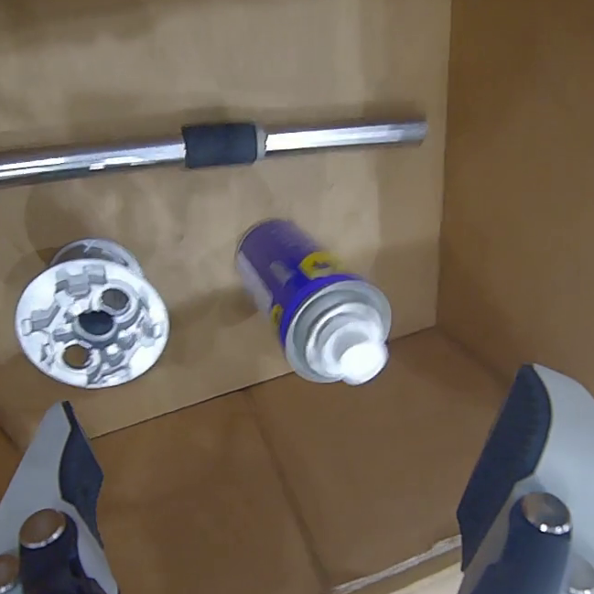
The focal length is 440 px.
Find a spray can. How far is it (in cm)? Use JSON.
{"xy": [330, 318], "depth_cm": 16.6}
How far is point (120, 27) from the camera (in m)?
0.177
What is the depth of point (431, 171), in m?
0.253
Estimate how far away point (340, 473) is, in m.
0.233
